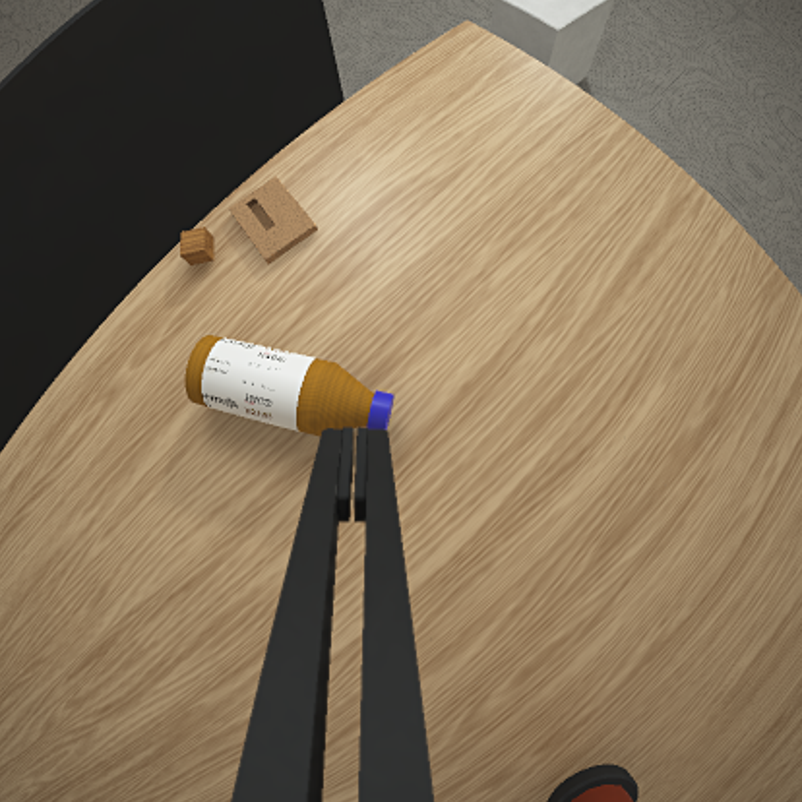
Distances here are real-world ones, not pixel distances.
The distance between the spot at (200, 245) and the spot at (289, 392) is 173 millimeters.
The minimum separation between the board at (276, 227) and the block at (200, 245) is 27 millimeters.
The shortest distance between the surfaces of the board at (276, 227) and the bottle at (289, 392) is 81 millimeters.
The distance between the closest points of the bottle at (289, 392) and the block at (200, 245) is 84 millimeters.
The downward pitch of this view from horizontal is 82°.
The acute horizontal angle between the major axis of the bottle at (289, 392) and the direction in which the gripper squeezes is 13°.
